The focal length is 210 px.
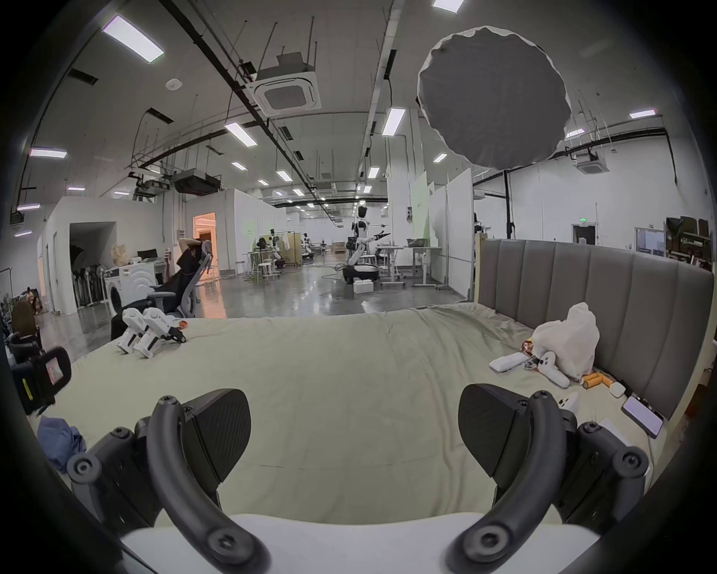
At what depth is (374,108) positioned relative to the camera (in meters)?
3.797

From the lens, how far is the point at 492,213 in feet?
22.225

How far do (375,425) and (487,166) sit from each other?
1.318 metres

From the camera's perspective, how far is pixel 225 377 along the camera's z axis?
48.8cm

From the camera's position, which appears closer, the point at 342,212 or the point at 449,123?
the point at 449,123

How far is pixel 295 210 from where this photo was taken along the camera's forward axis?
22.576 feet

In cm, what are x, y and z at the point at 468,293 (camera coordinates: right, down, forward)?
(144.2, 7.2, 257.0)

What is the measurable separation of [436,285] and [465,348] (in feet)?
10.273

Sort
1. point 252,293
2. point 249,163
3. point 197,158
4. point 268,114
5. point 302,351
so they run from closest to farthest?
point 302,351
point 268,114
point 252,293
point 197,158
point 249,163

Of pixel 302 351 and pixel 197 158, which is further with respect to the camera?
pixel 197 158

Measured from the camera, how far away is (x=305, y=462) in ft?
0.883

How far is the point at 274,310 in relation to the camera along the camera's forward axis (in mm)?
2837

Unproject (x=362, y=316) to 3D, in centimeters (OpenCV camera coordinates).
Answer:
(1.5, 13.5, 99.2)

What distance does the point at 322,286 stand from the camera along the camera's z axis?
161.63 inches

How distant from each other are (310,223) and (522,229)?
7328 millimetres

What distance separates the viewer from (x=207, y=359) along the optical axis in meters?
0.571

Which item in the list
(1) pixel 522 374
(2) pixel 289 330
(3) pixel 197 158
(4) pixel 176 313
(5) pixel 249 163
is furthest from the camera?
(5) pixel 249 163

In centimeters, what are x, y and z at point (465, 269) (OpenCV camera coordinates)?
(145.4, -24.6, 266.0)

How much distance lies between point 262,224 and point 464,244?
6294mm

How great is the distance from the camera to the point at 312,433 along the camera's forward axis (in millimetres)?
337

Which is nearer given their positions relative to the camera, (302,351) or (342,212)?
(302,351)

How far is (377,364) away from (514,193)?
8244mm

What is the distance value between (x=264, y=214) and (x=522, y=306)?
7.522 m
